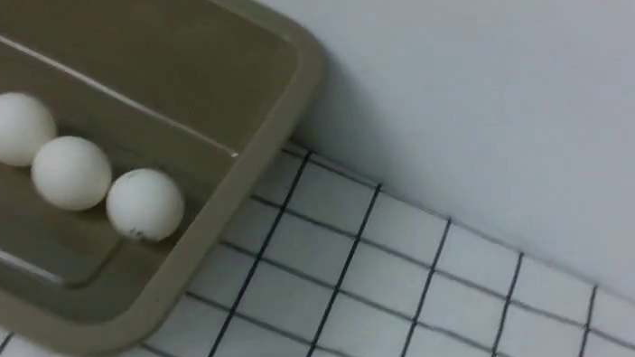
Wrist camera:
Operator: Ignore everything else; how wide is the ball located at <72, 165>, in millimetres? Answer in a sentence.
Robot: The physical width of the ball located at <72, 165> comes out to 40 mm.
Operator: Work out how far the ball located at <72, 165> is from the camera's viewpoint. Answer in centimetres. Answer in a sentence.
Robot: The z-distance from the camera to the ball located at <72, 165> is 42.5 cm.
